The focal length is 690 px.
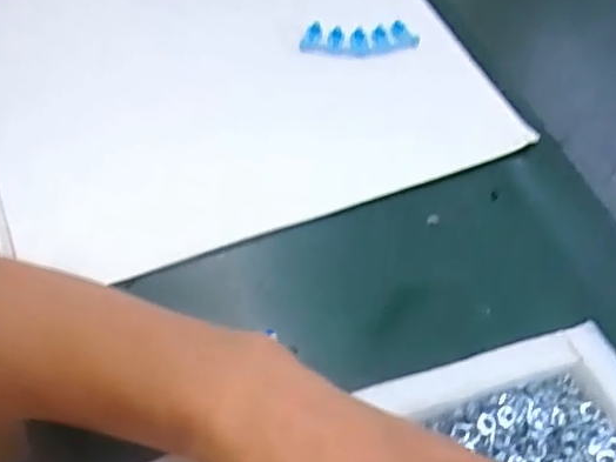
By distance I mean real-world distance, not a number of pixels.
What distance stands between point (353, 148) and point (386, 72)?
133mm

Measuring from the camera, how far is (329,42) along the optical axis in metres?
0.58

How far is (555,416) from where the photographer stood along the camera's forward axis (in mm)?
370

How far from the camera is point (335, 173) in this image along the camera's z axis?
77.6cm

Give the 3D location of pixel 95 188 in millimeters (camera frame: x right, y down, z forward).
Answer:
(-289, -57, 946)

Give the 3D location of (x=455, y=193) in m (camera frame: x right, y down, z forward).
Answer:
(0.106, -0.027, 0.501)

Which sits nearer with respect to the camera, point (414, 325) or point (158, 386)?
point (158, 386)

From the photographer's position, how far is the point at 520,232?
481 millimetres

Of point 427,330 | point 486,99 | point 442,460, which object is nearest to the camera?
point 442,460

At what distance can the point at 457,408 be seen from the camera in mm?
374

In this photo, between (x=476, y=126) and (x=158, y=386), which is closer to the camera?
(x=158, y=386)

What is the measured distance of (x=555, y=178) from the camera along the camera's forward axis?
496 millimetres

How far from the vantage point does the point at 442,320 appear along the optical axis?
461 millimetres

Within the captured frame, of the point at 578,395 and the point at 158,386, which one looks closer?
the point at 158,386

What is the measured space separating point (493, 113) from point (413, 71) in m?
0.09

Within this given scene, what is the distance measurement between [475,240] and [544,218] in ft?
0.17

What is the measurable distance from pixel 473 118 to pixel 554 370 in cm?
34.1

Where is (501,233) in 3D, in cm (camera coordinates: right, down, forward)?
(13.4, 0.2, 48.3)

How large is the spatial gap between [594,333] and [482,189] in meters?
0.14

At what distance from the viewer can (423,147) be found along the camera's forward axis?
713mm

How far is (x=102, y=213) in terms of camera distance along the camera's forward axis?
3.187ft

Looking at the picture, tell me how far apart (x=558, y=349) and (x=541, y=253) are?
0.10 m

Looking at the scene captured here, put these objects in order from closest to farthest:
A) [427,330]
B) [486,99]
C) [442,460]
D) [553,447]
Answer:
[442,460] < [553,447] < [427,330] < [486,99]
